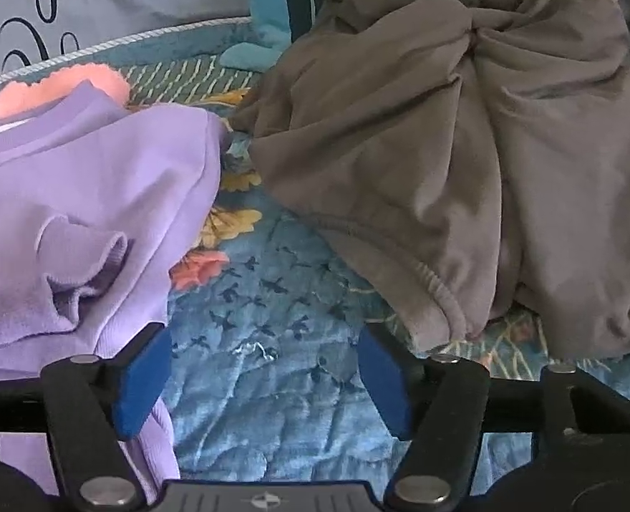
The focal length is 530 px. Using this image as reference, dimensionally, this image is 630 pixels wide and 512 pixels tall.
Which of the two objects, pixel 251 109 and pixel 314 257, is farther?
pixel 251 109

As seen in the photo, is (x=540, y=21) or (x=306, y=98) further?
(x=306, y=98)

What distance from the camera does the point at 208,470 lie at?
215 mm

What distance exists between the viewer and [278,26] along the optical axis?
0.502 meters

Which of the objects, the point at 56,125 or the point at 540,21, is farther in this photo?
the point at 56,125

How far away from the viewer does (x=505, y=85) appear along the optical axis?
0.808 ft

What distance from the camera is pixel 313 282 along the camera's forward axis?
0.286 meters

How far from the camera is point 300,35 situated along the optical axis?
488mm

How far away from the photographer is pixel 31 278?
9.71 inches

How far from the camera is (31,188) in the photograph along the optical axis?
31.6cm

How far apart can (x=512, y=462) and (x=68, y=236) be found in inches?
9.78

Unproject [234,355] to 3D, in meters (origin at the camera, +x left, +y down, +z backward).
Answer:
(0.038, 0.048, -0.250)

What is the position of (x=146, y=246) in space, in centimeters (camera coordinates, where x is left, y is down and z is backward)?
(8.5, -0.4, -25.9)

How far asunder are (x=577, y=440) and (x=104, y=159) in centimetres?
31.4

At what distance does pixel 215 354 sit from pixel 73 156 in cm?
17.4

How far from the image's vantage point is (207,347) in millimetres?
253

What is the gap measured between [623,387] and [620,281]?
55 millimetres
